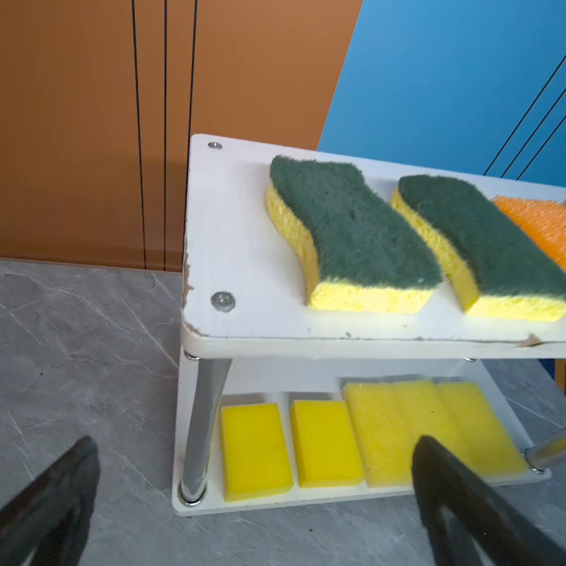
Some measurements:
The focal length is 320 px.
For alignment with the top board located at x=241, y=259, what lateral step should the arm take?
Left 0.7 cm.

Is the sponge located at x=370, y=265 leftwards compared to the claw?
No.

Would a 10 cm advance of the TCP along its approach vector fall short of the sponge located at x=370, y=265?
No.

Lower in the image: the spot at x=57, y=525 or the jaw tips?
The spot at x=57, y=525.

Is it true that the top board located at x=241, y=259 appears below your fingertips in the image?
No.

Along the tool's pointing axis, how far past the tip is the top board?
Around 10.3 cm.

